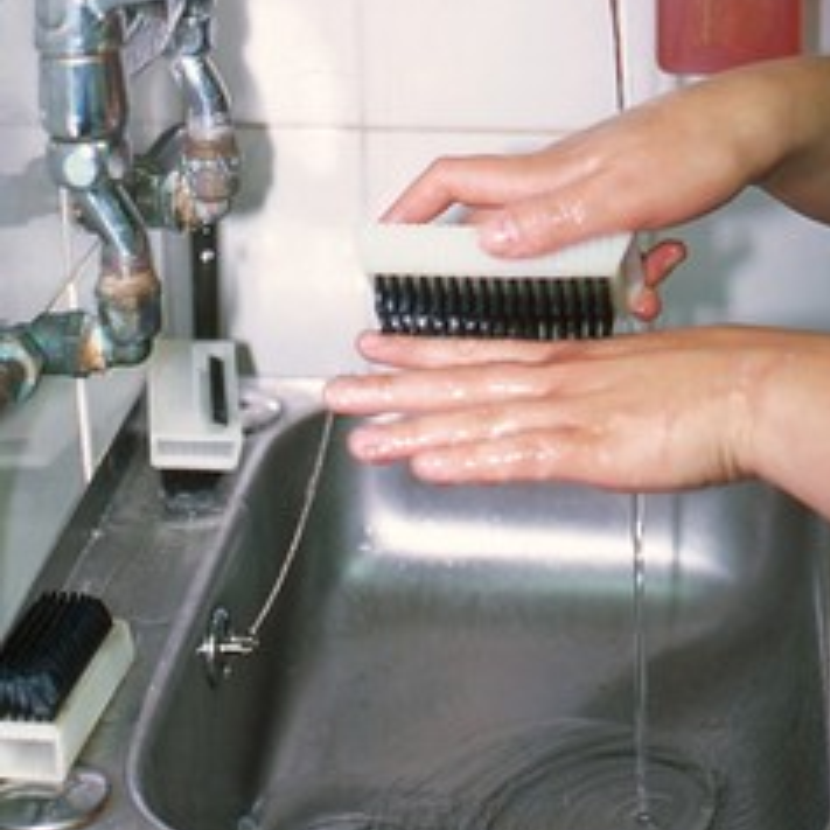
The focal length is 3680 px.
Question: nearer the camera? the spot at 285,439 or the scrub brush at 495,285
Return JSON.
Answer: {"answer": "scrub brush at 495,285"}

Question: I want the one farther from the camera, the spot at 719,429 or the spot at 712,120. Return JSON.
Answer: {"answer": "spot at 712,120"}

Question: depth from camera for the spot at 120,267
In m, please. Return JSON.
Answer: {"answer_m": 1.41}

